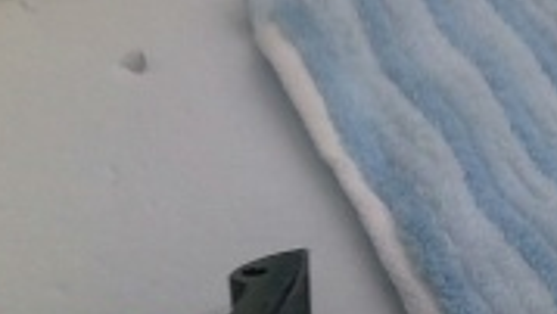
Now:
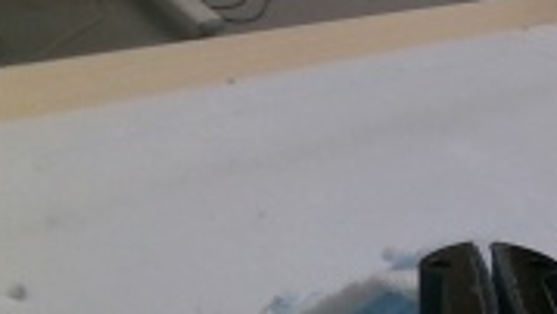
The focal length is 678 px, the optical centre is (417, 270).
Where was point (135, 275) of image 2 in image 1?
[290, 53]
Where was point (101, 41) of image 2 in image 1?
out of view
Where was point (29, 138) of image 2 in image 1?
out of view
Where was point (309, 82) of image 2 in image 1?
out of view
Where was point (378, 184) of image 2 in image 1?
out of view
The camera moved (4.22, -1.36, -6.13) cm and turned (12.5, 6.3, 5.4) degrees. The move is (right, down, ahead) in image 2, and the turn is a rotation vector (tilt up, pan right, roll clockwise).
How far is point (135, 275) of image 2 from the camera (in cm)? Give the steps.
In image 1: (290, 53)
Lens distortion: small
Corrected for the turn = (290, 53) rotated by (-12.5, -6.3, -5.4) degrees = (205, 220)
Disparity in x = 205 − 135 = 70 px
Pixels from centre = 205 − 417 = -212 px
Depth = (focal length × move right − pixels from centre × move ahead) / disparity = (678 × 4.22 − (-212) × (-6.13)) / 70 = (2861.16 − 1299.56) / 70 = 1561.6 / 70 = 22.3 cm
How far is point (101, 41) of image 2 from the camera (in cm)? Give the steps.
In image 1: out of view, so can't triangulate
Depth by eye ≈ 152.0 cm
